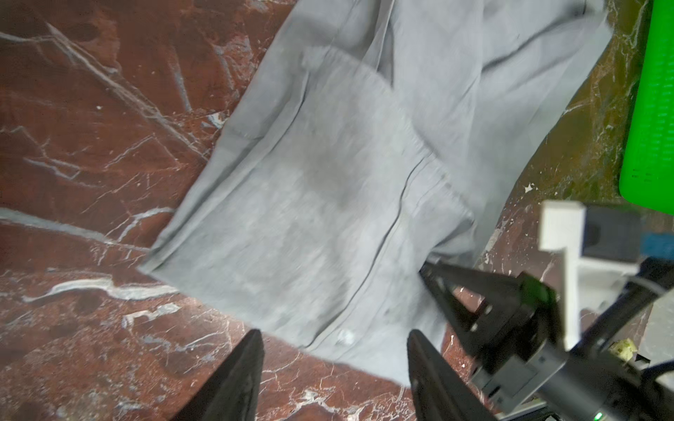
Compute the depth of point column 402, row 219 in camera coordinates. In mm, please. Tell me briefly. Answer: About 205 mm from the camera.
How far from the camera would you say point column 154, row 307 is? In mm, please. Answer in a sentence. Answer: The depth is 176 mm.
I'm checking: point column 434, row 121 further than 100 mm from the camera? Write 1 for yes and 0 for no. Answer: 1
Looking at this photo, what's the depth of point column 63, row 132? In mm, please. Answer in a sentence. Answer: I'd say 143 mm.
What depth does the camera see point column 362, row 372 at? In mm, please. Tell me briefly. Answer: 250 mm or so.
How far does point column 226, row 262 lie from the point of view of this shot? In mm, please. Tell me briefly. Answer: Roughly 185 mm.
How much distance separates the camera from point column 456, row 55? In mm, please. Tell me briefly. Answer: Approximately 194 mm.
